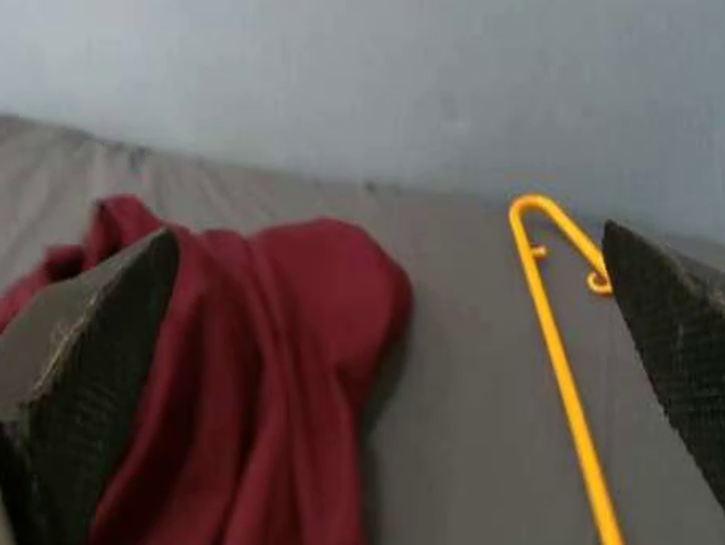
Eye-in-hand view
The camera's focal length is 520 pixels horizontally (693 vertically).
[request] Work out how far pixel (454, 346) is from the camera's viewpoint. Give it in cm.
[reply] 42.7 centimeters.
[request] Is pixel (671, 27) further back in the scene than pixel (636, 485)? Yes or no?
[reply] Yes.
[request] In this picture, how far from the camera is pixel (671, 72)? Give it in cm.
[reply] 49.5 centimeters.
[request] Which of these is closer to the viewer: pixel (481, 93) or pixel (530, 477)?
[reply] Pixel (530, 477).
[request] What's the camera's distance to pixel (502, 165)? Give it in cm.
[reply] 61.2 centimeters.
